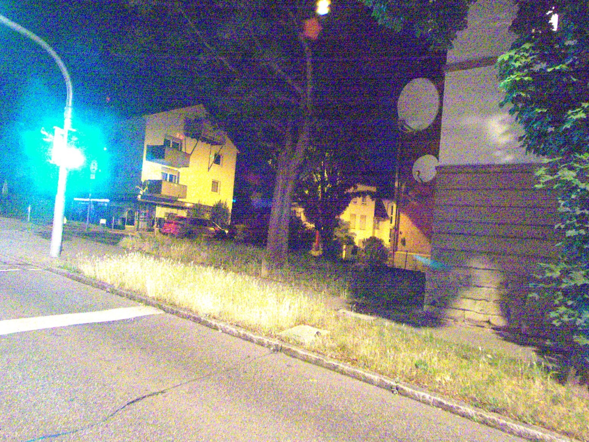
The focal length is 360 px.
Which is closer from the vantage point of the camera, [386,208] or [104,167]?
[104,167]

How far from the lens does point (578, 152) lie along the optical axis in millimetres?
4021

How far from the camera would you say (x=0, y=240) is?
1154 centimetres

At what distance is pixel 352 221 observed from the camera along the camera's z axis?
41507 mm

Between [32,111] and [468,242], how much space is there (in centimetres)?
2862

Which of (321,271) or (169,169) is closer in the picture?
(321,271)

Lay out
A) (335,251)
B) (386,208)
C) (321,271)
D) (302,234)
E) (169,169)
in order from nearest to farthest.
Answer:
1. (321,271)
2. (335,251)
3. (302,234)
4. (169,169)
5. (386,208)

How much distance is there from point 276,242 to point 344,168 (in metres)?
10.2

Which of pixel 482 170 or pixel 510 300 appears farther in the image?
pixel 482 170

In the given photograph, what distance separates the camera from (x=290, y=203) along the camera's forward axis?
39.9 feet

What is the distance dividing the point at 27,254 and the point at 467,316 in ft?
35.0

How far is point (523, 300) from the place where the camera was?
20.6ft

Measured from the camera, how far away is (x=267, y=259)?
11.8 m

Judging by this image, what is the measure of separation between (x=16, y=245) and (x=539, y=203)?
13380mm

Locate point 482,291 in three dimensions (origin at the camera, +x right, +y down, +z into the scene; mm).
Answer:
(3488, 1258, 6639)

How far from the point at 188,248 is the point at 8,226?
374 inches

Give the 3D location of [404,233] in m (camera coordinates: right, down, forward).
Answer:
(6.63, 0.75, 21.71)

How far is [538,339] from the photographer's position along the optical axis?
6161 millimetres

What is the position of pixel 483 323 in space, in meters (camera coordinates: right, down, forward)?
(3.51, 1.83, 6.61)

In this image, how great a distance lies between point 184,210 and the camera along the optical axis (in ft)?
110

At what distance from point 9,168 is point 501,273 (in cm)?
6037

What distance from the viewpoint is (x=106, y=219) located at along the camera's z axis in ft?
105

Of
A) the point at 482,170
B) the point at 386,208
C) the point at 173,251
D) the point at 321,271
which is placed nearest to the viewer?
the point at 482,170
